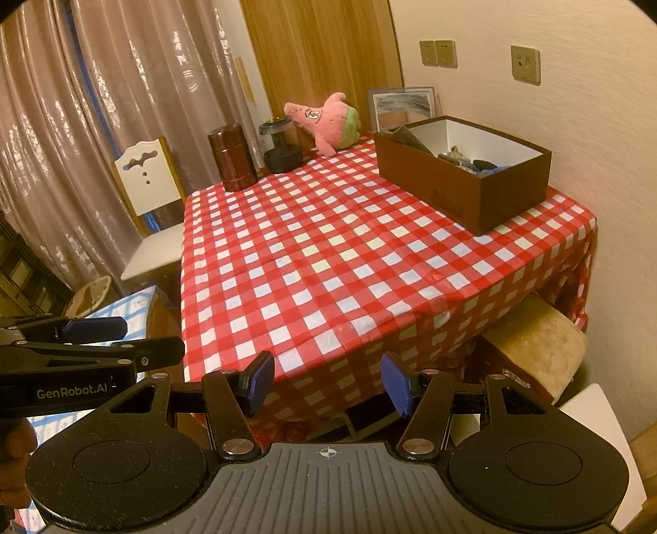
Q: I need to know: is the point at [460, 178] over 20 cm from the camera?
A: Yes
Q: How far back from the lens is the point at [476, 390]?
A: Roughly 8.4 cm
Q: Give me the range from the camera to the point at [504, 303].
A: Roughly 48.4 cm
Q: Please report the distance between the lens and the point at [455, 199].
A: Roughly 50.7 cm
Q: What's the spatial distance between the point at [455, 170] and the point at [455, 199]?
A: Roughly 5.8 cm
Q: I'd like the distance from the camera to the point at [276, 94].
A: Roughly 83.8 cm
